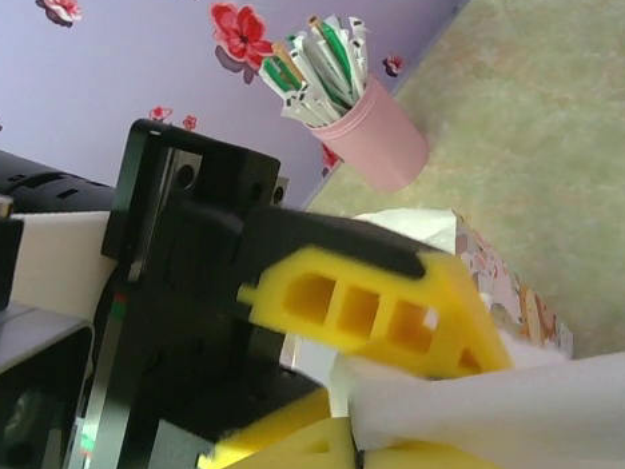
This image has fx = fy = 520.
Input: For the spot at 401,4 and the napkin seen at 585,398, which is farther from the camera?
Output: the spot at 401,4
Input: Range to the spot at 152,408 (centimeters)?
Output: 12.8 cm
Input: What's the depth to the spot at 258,318 (centimeters)?
Output: 11.3 cm
